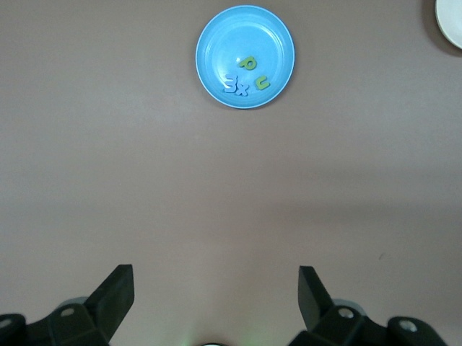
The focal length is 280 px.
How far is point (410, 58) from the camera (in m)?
0.57
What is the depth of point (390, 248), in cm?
63.2
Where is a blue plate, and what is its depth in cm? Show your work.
Position in the image: (244, 50)
Opposite edges: (209, 92), (281, 20)
Span in the image = √((281 - 209)² + (92 - 20)²) = 102 px
Physical span ≈ 19.8 cm
Distance = focal length · physical span / span in the image = 280 · 19.8 / 102 = 54.4 cm
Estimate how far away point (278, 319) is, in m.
0.68
